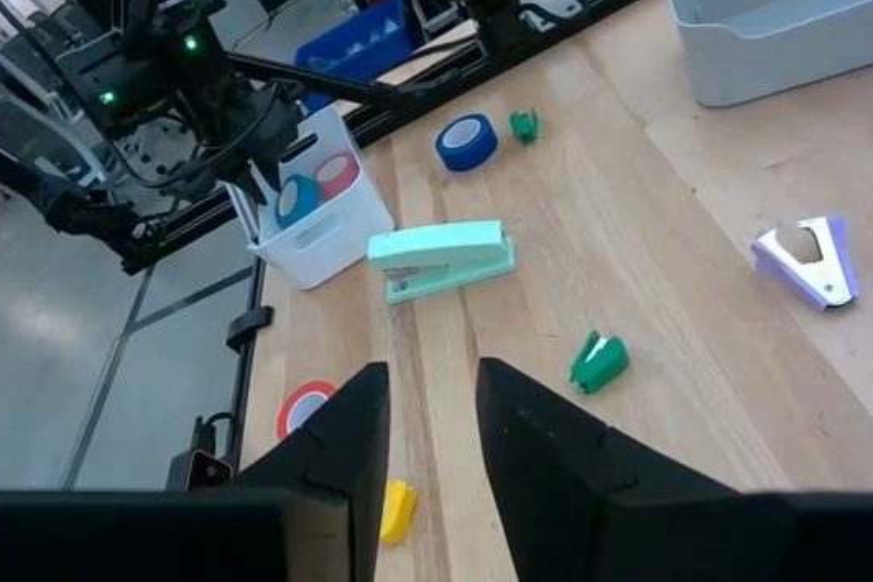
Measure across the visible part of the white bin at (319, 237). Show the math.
Physical span ≈ 15.2 cm
Edges: (250, 239), (365, 169)
Apparent span = sqrt((365 - 250)^2 + (239 - 169)^2) = 135 px
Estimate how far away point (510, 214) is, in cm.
48.0
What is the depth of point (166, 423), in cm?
201.3
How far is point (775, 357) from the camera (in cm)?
29.8
